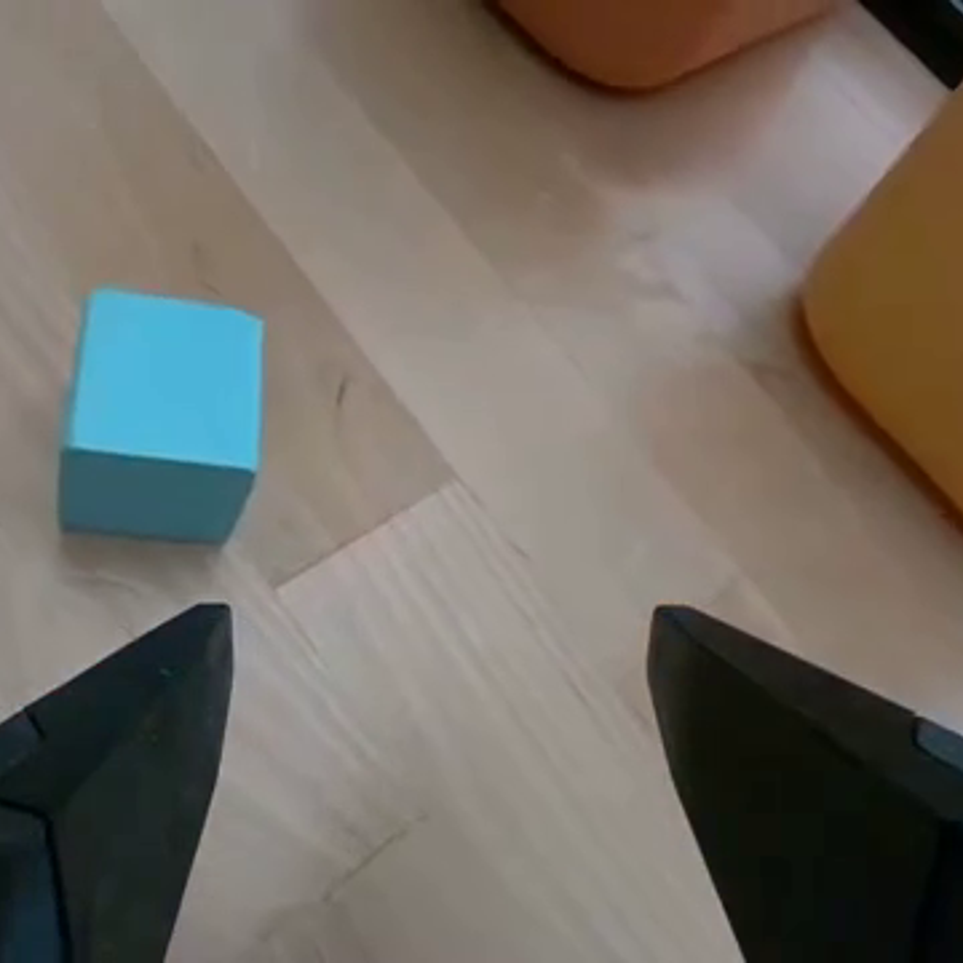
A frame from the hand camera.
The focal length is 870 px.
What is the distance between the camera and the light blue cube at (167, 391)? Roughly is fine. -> 0.14 m.
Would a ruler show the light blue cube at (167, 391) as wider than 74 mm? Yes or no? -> no
